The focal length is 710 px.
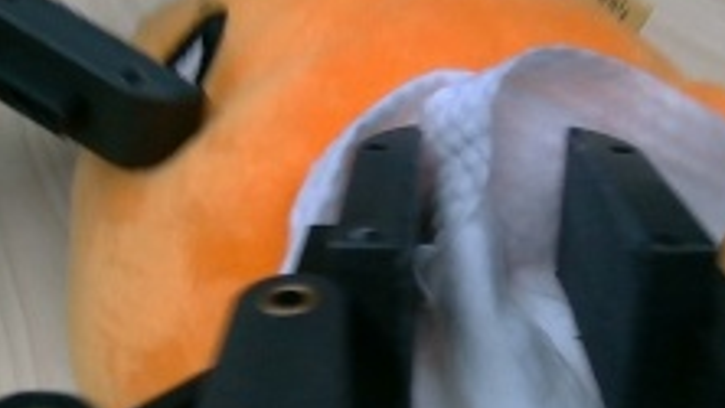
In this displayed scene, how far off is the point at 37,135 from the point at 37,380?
11.1 cm

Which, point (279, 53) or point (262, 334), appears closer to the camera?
point (262, 334)

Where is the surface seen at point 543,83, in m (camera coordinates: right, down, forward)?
(0.025, -0.016, 0.094)

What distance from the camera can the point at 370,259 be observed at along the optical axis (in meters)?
0.07

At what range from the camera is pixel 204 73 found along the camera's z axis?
0.14 meters

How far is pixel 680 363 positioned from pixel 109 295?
86mm

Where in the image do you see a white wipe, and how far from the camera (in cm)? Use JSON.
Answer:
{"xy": [514, 393], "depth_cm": 8.5}

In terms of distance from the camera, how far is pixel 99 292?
12.1 centimetres

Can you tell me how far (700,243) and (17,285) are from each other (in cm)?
21.1

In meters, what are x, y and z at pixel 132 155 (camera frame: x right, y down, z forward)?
(-0.040, -0.009, 0.127)

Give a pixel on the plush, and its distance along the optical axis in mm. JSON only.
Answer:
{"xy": [383, 37], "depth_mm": 119}

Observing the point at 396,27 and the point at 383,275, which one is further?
the point at 396,27

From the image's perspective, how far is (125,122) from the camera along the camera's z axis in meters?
0.12

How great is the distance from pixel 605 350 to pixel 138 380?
0.07 m

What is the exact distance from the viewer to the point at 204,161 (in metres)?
0.12

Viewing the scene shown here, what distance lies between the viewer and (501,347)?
8.7 centimetres

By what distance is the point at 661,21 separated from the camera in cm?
25.1

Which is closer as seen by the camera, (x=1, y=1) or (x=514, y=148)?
(x=514, y=148)

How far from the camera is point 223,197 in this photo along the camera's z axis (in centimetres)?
11.6
